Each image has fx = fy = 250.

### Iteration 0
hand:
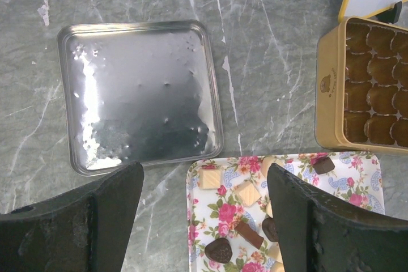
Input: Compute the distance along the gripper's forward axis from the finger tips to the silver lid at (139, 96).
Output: 157mm.

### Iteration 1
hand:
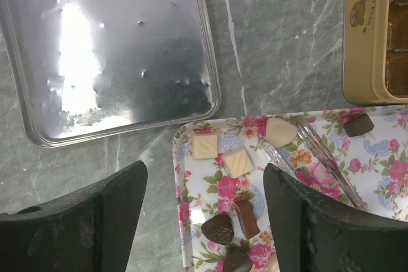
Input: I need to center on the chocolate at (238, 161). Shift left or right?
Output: Right.
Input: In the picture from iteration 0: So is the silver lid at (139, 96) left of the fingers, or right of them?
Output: Left.
